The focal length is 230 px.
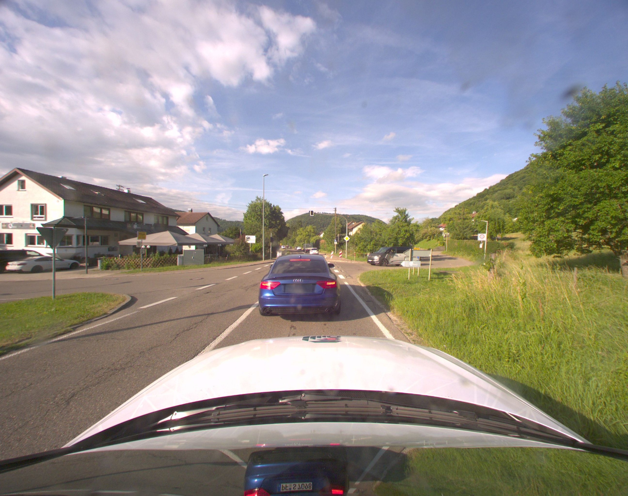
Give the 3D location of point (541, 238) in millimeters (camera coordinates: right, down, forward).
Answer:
(9355, -334, 9856)

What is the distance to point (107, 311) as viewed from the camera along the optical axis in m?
6.13

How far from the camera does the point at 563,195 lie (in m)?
8.67

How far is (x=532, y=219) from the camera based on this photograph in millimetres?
10821

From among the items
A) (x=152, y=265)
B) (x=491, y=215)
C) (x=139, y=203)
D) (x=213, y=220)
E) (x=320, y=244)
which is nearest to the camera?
(x=152, y=265)

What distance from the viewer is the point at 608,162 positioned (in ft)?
30.1

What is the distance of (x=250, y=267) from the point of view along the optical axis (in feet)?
69.8

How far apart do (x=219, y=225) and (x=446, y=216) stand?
2315 inches

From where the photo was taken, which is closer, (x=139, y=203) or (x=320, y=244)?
(x=139, y=203)

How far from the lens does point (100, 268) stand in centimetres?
2169

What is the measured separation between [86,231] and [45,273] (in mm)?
7916

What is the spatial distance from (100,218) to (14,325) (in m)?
29.5

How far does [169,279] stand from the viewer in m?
14.0

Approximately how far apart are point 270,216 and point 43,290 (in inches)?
2318

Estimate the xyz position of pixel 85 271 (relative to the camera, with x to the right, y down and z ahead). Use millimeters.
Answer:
(-21092, 2235, 21325)

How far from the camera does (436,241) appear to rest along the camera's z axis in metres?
60.7

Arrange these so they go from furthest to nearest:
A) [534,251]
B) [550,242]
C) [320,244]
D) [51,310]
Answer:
[320,244] > [534,251] > [550,242] > [51,310]

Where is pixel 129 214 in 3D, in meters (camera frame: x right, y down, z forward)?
(-25.48, -4.26, 31.64)

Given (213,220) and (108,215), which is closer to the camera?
(108,215)

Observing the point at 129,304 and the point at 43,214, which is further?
the point at 43,214

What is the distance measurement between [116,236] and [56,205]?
21.3 feet

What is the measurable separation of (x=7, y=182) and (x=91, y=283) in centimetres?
2520

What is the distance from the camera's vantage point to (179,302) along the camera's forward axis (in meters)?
7.05
